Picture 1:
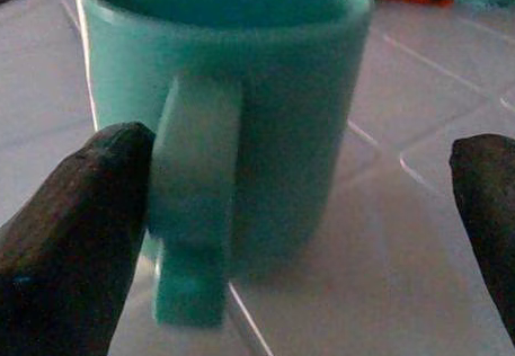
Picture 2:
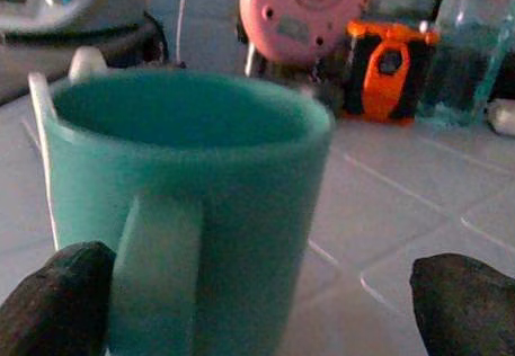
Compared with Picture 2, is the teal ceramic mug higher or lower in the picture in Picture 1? higher
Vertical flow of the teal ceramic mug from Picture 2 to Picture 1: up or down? up
